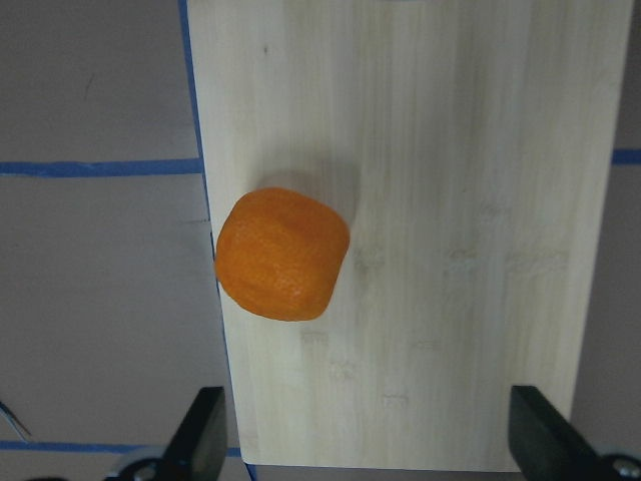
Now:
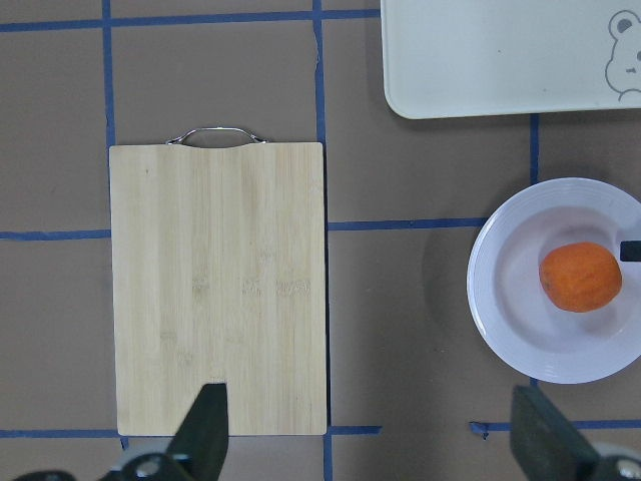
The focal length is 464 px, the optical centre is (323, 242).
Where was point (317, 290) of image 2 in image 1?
[582, 270]
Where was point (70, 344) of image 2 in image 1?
[158, 341]
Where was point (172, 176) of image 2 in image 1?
[316, 59]
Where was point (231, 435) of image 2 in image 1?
[413, 468]
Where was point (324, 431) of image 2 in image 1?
hidden
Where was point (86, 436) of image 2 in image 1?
hidden
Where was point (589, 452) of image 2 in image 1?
on the gripper
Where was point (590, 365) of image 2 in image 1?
out of view
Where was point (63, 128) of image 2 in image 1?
out of view
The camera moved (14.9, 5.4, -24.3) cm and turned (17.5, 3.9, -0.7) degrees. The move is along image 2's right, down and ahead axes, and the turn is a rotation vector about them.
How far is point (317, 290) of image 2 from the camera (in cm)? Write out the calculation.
Match in image 1: (582, 270)
Lens distortion: small
With the camera's turn undone = (582, 270) rotated by (-17.5, -3.9, 0.7) degrees = (557, 419)
Shift in x = 557 − 317 = 240 px
Pixels from centre = 557 − 323 = 234 px
Depth = (focal length × move right − pixels from centre × move ahead) ÷ shift = (464 × 14.9 − 234 × (-24.3)) ÷ 240 = (6913.6 − (-5686.2)) ÷ 240 = 12599.8 ÷ 240 = 52.5 cm
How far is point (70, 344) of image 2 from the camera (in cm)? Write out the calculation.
Match in image 1: (158, 341)
Lens distortion: small
With the camera's turn undone = (158, 341) rotated by (-17.5, -3.9, 0.7) degrees = (95, 508)
Shift in y = 508 − 344 = 164 px
Pixels from centre = 508 − 242 = 266 px
Depth = (focal length × move down − pixels from centre × move ahead) ÷ shift = (464 × 5.4 − 266 × (-24.3)) ÷ 164 = (2505.6 − (-6463.8)) ÷ 164 = 8969.4 ÷ 164 = 54.7 cm
